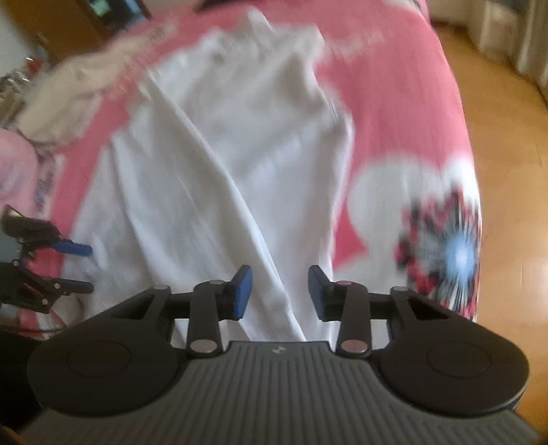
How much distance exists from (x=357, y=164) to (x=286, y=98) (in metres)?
0.124

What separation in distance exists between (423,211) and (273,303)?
0.510 ft

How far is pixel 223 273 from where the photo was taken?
0.735 ft

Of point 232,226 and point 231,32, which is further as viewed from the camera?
point 231,32

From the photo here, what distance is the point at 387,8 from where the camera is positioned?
353 mm

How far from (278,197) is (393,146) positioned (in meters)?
0.129

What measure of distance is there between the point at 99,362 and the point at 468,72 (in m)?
1.467

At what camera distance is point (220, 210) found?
0.248 meters

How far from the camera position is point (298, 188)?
241 millimetres

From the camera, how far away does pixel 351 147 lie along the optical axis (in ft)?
0.820

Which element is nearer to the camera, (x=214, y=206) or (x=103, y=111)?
(x=214, y=206)

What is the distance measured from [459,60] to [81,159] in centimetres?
159.1

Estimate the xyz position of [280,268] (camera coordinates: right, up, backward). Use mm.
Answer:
(2, -47, -213)

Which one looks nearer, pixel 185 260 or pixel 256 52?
pixel 185 260

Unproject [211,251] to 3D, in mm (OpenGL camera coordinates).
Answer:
(-64, -36, -236)

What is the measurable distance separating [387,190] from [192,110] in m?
0.287

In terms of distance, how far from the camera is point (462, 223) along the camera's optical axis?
19.3cm

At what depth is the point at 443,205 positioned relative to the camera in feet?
0.662

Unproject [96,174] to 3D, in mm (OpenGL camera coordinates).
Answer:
(-311, 67, -355)

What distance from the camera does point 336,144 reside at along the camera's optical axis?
25.4 centimetres

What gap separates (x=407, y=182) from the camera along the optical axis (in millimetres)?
219

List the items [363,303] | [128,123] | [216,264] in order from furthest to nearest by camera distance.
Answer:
[128,123]
[216,264]
[363,303]

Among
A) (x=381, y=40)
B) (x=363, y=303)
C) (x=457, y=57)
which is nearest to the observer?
(x=363, y=303)
